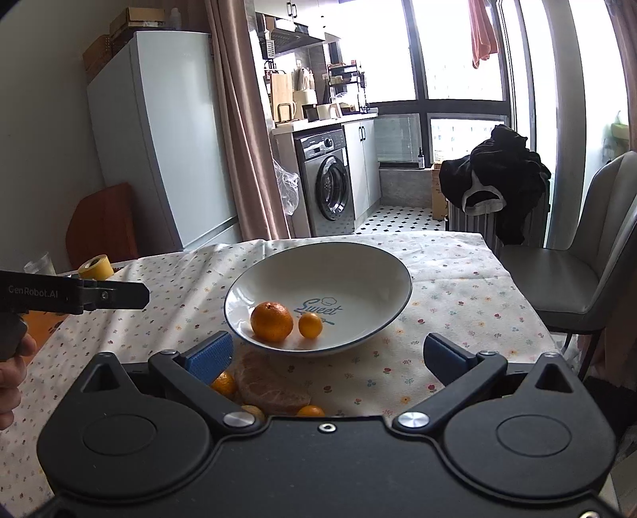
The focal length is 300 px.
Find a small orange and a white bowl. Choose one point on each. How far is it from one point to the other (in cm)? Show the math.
Small orange: pixel (270, 319), depth ~ 28.0 cm
White bowl: pixel (357, 286), depth ~ 35.8 cm
Offset in the image plane ~ 9.4 cm
Depth offset = 35.8 - 28.0 = 7.8 cm
Straight-line distance = sqrt(offset in the image plane**2 + depth offset**2) = sqrt(9.4**2 + 7.8**2) = 12.2 cm
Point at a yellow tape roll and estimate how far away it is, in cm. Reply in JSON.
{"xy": [98, 268], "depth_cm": 47.0}
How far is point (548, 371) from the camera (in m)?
0.07
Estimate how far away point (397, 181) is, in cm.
267.6
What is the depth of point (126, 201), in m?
0.95
